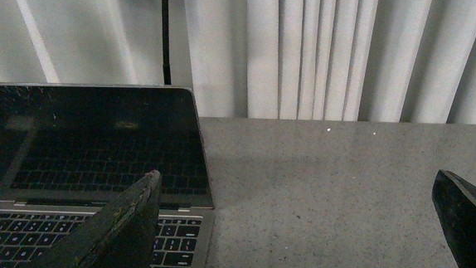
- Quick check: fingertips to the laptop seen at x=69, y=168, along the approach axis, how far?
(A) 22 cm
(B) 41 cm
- A
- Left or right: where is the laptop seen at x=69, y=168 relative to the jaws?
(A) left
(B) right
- A
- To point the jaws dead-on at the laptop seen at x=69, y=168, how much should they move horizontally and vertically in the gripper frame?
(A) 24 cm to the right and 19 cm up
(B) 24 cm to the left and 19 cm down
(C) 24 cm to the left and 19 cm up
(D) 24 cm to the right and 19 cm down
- B
